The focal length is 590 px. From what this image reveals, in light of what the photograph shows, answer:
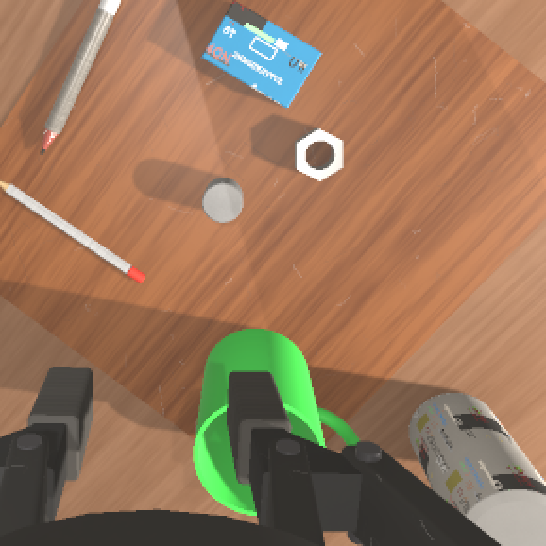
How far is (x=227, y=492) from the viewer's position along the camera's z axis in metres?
0.409

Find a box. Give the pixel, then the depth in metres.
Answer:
(261, 53), 0.396 metres

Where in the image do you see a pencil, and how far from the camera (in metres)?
(72, 231), 0.441 metres

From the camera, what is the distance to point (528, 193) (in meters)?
0.457

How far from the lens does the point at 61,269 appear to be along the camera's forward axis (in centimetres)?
45.8

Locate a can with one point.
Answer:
[492, 480]

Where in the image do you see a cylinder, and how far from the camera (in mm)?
(223, 201), 420 mm

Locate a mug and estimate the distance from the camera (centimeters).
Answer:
(293, 392), 40.1 centimeters

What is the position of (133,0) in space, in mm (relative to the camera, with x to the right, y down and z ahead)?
(-100, -195, 399)

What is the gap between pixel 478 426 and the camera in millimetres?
457

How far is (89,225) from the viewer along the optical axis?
0.448 meters

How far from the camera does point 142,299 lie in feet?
1.538

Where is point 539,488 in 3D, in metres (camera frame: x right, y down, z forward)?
(0.153, 0.126, 0.399)

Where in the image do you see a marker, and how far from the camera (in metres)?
(80, 68), 0.399 metres

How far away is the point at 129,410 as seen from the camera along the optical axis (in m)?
0.500

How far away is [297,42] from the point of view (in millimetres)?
395
